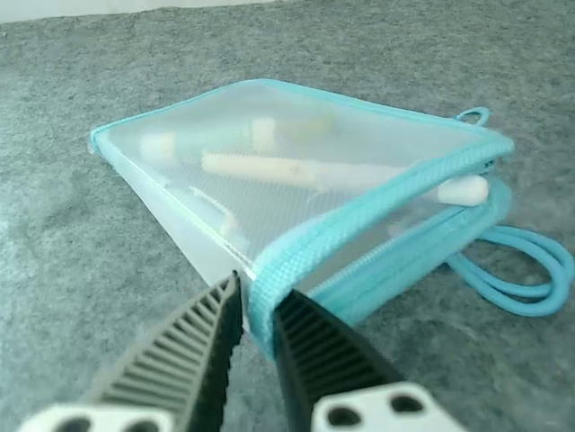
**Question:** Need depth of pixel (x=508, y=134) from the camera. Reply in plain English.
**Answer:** In this image, the depth of pixel (x=508, y=134) is roughly 10.0 inches.

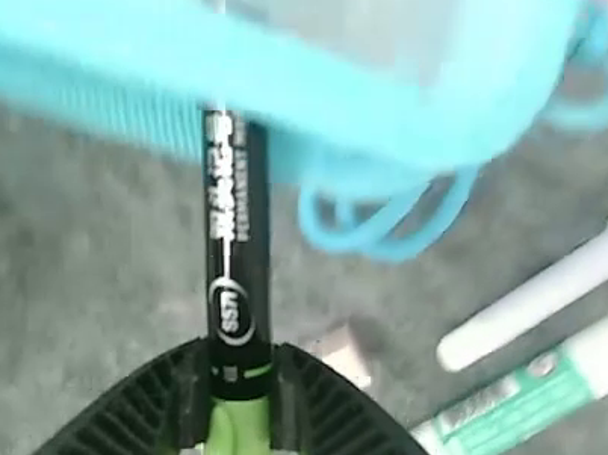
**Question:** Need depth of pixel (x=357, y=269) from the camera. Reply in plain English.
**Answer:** In this image, the depth of pixel (x=357, y=269) is roughly 8.3 inches.

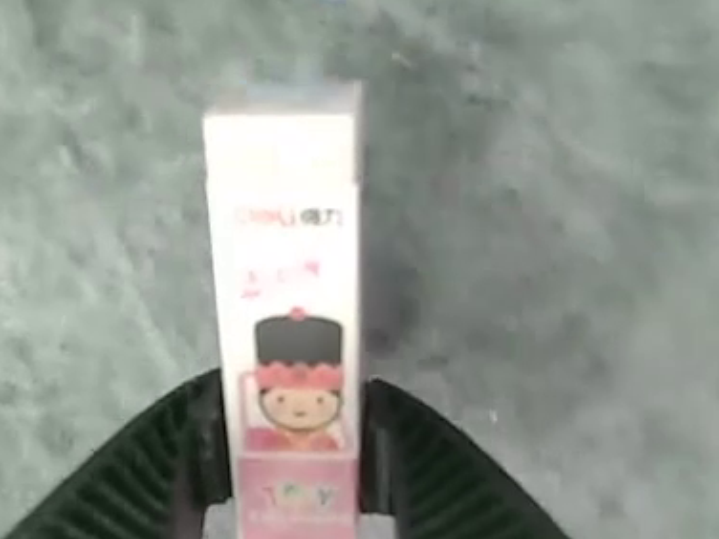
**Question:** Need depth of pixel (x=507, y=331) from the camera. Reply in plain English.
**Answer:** In this image, the depth of pixel (x=507, y=331) is roughly 6.0 inches.

